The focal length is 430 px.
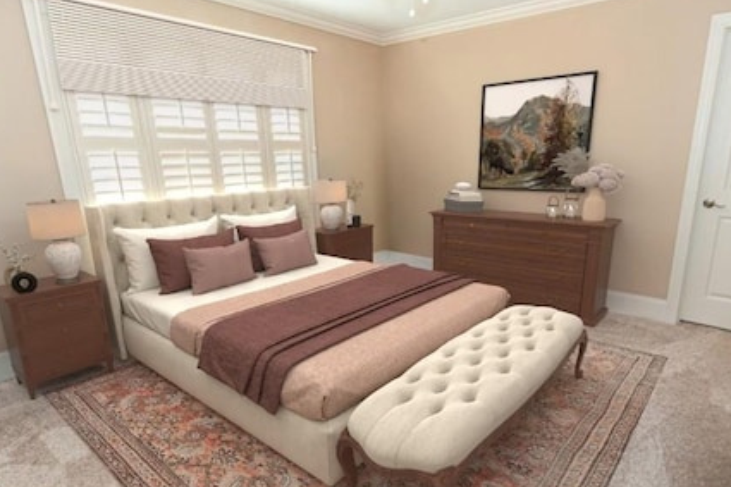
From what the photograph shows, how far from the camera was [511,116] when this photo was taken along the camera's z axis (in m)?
4.02

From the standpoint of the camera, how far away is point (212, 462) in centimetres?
209

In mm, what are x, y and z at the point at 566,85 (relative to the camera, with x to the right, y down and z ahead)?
(1764, -1370, 3637)

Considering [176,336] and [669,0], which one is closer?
[176,336]

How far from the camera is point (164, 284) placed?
303cm

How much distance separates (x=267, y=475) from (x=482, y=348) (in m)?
1.16

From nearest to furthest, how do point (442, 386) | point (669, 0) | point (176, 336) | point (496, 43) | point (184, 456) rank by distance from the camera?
point (442, 386) → point (184, 456) → point (176, 336) → point (669, 0) → point (496, 43)

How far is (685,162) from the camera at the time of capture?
10.2 feet

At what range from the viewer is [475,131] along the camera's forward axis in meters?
4.35

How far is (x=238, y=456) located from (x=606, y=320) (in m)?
3.00

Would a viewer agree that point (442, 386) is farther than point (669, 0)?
No

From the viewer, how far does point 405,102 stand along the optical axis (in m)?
4.91

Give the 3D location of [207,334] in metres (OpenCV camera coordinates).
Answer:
(-0.80, 0.48, 2.34)

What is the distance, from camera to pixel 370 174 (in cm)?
512

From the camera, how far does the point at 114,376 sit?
2991 mm

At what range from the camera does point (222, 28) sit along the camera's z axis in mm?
3734

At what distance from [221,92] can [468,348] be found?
9.64ft

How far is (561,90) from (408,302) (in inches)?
97.5

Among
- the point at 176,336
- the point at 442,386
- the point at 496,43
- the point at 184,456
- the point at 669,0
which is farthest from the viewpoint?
the point at 496,43

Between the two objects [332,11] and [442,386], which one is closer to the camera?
[442,386]

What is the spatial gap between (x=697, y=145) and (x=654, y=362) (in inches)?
65.6

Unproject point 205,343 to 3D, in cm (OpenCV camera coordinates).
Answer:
(-81, 52, 233)

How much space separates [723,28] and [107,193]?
4479 mm
